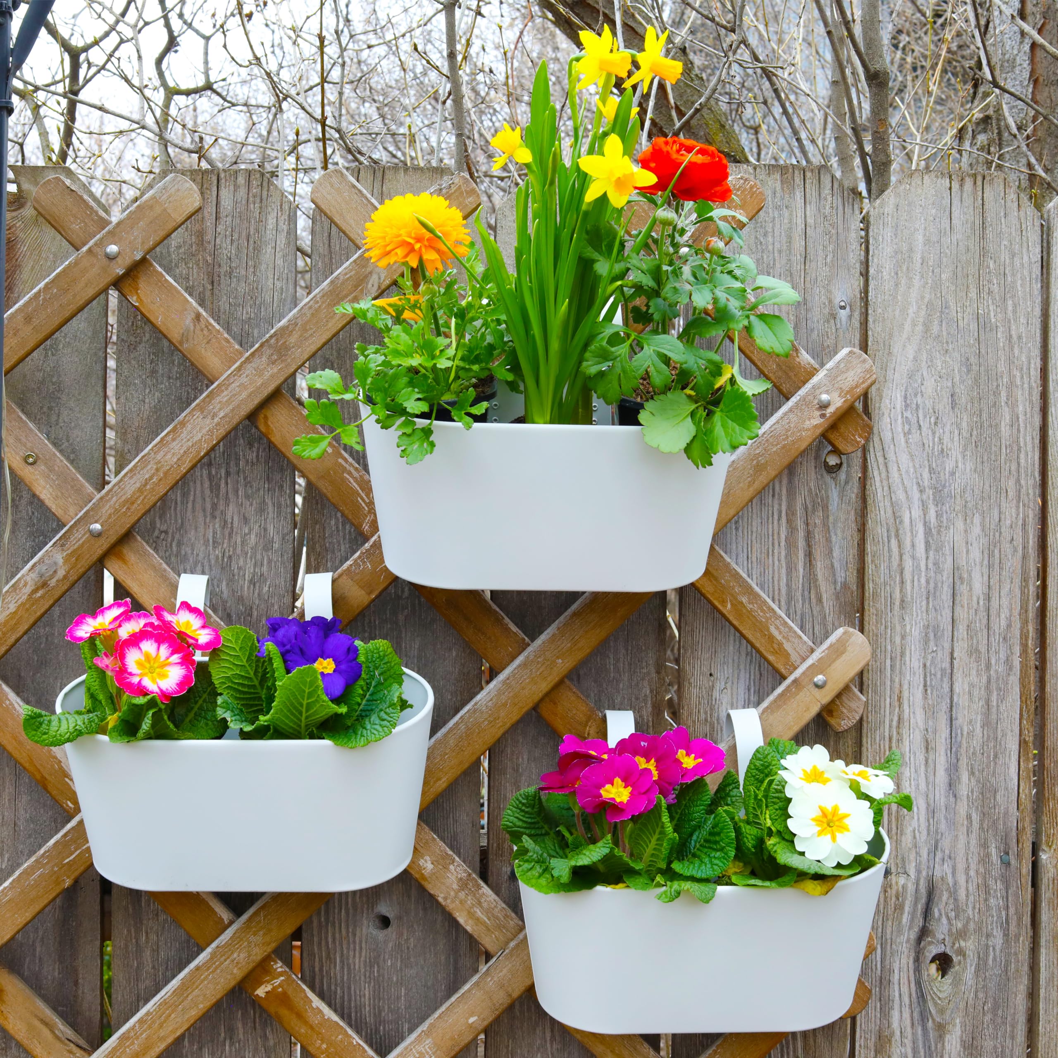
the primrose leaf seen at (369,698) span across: 4.3 centimeters
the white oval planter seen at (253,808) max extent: 24.6 centimeters
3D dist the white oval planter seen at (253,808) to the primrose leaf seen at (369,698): 11.5 centimeters
